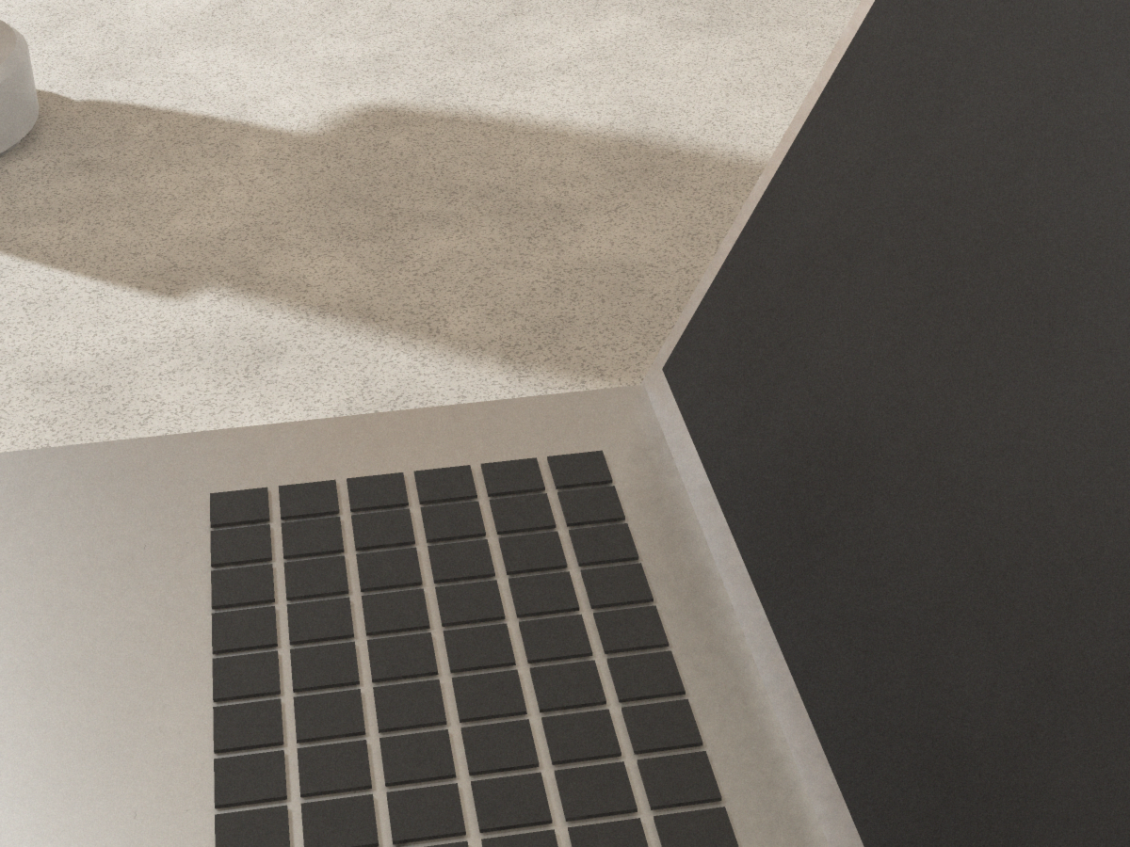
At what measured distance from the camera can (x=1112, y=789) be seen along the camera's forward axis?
1.138 feet

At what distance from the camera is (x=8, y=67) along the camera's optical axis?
785mm

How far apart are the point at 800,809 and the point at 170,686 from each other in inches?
6.10

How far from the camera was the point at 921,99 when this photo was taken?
49.5cm

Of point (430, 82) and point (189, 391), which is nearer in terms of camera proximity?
point (189, 391)

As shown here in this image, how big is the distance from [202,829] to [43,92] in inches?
19.71

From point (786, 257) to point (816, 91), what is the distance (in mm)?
53

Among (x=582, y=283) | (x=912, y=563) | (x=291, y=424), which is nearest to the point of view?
(x=912, y=563)

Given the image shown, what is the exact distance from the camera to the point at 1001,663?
1.273 feet

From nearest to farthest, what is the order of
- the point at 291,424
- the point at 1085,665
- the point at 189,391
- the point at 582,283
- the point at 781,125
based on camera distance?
the point at 1085,665, the point at 291,424, the point at 189,391, the point at 582,283, the point at 781,125

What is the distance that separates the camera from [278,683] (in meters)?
0.474

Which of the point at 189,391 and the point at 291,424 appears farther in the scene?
the point at 189,391

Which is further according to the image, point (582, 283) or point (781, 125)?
point (781, 125)

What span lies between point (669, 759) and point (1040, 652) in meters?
0.101

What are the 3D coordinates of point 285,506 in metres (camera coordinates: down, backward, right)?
(0.023, -0.541, -0.077)

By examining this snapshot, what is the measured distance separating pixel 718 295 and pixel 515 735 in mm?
165

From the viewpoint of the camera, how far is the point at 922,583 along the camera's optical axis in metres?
0.422

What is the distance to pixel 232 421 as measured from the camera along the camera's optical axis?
0.607 m

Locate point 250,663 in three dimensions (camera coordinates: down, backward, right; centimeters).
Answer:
(5.9, -48.1, -7.7)

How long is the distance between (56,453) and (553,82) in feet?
1.135

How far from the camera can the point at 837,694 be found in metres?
0.439

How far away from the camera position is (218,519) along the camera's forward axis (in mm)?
537

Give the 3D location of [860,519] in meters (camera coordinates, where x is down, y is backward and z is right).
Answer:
(0.022, -0.454, 0.068)
